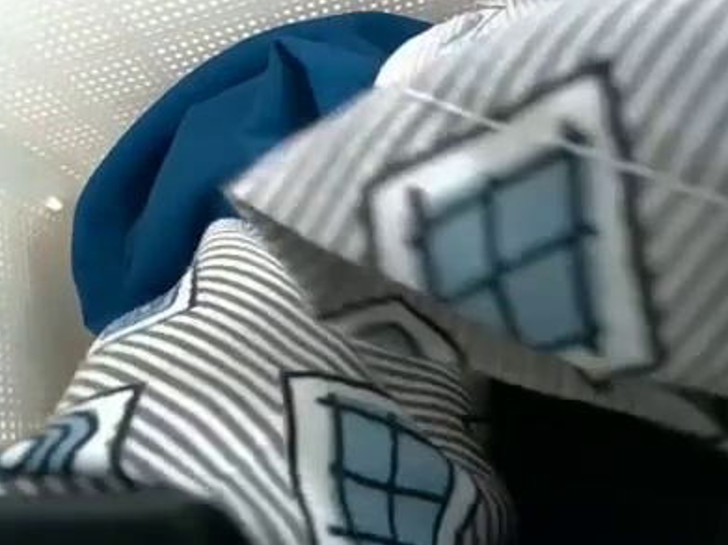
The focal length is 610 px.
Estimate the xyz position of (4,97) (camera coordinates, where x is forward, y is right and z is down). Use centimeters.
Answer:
(18.8, -11.2, -5.4)

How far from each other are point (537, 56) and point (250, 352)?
40mm

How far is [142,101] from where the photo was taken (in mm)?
201

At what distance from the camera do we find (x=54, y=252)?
0.23 meters

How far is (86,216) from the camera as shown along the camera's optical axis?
0.19 meters

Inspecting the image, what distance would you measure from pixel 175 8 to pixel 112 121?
54mm

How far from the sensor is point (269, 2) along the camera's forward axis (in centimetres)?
17.5

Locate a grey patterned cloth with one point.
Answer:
[337, 441]

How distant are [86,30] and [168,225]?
6.2 centimetres

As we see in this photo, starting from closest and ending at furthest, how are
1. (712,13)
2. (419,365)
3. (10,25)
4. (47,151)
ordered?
(712,13) < (419,365) < (10,25) < (47,151)

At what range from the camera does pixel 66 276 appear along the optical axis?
0.772ft

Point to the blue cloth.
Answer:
(244, 146)

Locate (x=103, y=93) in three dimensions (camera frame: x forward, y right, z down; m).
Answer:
(0.195, -0.084, -0.057)

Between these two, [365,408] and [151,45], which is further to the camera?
[151,45]

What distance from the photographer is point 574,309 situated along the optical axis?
2.10 inches

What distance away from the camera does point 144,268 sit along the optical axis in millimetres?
167

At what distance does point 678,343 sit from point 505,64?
0.03 metres

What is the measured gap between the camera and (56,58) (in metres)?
0.18

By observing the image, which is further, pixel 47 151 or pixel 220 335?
pixel 47 151
